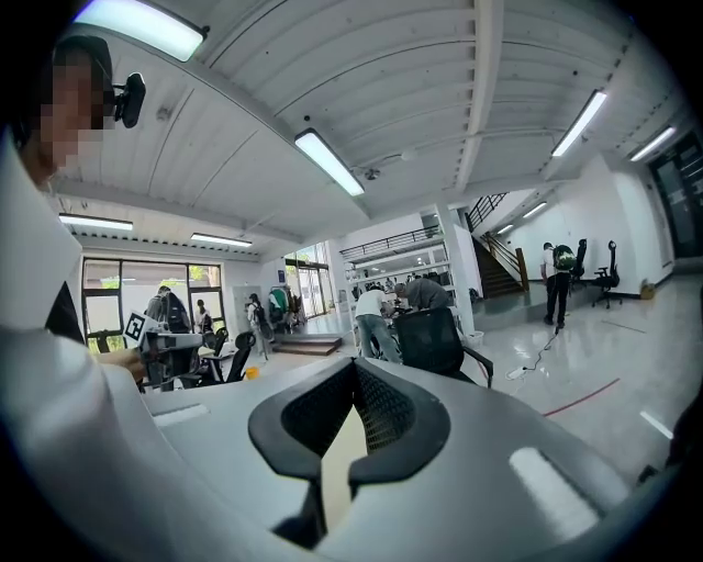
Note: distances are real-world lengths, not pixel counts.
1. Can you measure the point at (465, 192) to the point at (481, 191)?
Roughly 0.34 meters in a straight line.
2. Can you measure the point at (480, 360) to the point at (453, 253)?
Roughly 2.29 meters in a straight line.
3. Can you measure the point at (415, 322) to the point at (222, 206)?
Roughly 3.08 meters in a straight line.
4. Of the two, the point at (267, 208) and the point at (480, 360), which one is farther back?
The point at (267, 208) is further away.
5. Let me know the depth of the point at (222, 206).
About 2.11 meters from the camera.
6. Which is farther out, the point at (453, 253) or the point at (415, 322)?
I'd go with the point at (453, 253).
